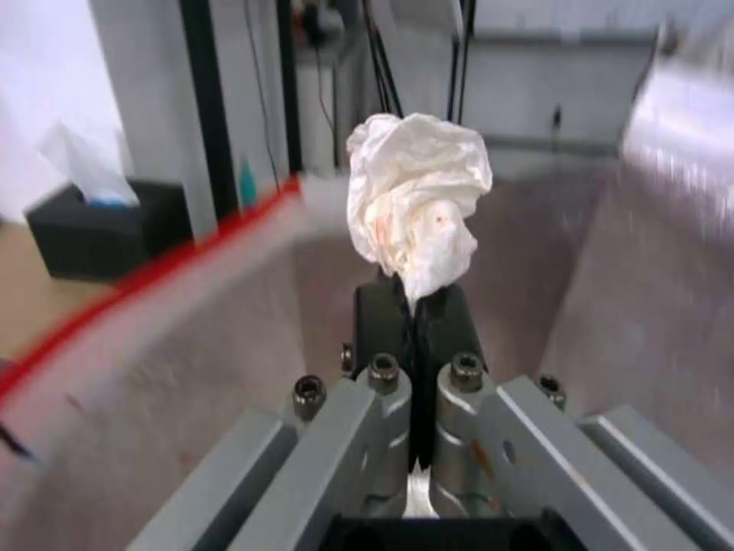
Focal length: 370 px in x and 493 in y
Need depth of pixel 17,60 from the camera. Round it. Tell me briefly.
The distance between the lens and pixel 17,60 is 60 cm.
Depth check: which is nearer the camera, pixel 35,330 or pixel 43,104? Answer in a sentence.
Weighing pixel 35,330 against pixel 43,104 for camera distance, the nearer is pixel 35,330.
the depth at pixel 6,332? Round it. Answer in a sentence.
Seen from the camera, pixel 6,332 lies at a depth of 53 cm.
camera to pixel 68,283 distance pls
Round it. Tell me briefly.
By my estimate, pixel 68,283 is 60 cm from the camera.
